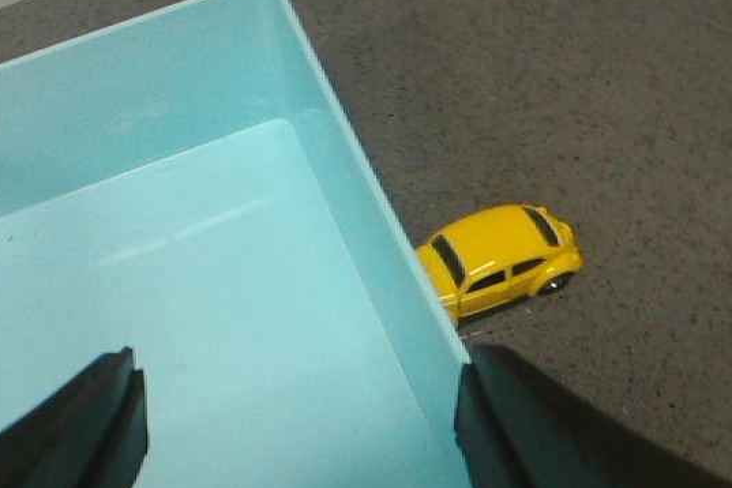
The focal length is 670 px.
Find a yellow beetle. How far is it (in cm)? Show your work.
Position in the image: (509, 252)
Endpoints: (484, 210), (515, 300)
Apparent size = √((515 − 484)² + (300 − 210)²) = 95 px
Actual size ≈ 4.7 cm
Depth = focal length × actual size ÷ apparent size = 670 × 4.7 ÷ 95 = 33.1 cm
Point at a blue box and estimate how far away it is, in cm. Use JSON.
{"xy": [151, 184], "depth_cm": 42.2}
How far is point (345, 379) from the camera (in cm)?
33.4
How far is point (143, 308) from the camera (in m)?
0.374
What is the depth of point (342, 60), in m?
0.461
